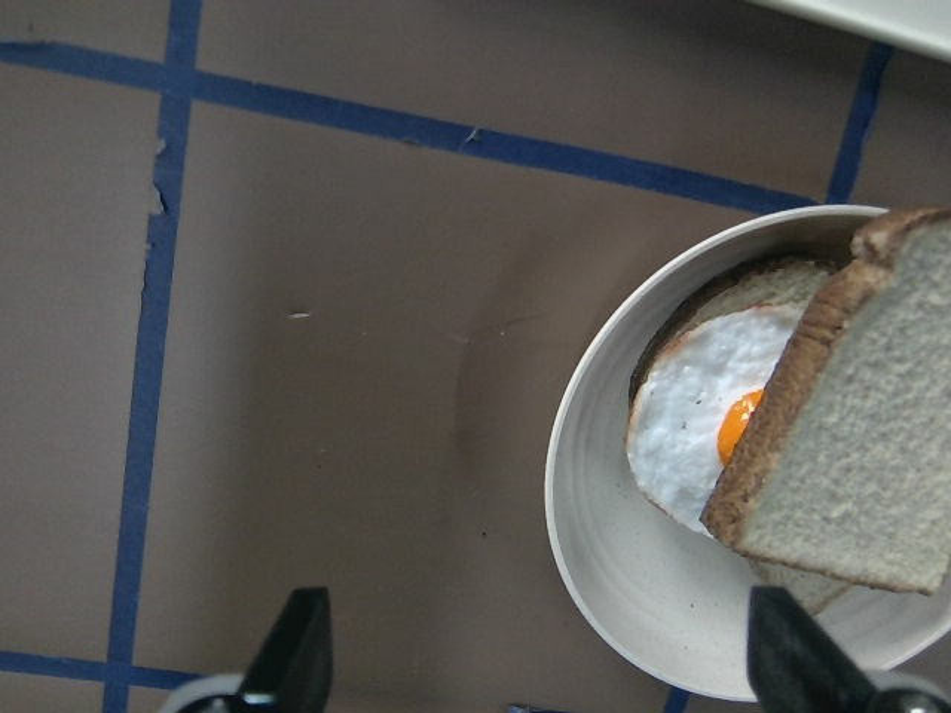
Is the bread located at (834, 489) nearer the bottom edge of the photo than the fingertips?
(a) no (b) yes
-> (a)
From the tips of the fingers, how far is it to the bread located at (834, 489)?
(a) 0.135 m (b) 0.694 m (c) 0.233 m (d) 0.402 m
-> (a)
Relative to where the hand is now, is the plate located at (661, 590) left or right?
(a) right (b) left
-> (a)
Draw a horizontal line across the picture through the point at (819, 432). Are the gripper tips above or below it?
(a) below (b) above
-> (a)
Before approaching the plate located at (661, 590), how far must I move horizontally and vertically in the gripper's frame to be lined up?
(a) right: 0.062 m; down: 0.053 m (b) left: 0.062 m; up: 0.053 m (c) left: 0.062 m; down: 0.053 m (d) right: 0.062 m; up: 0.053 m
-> (a)
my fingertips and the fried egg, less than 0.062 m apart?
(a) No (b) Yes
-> (a)
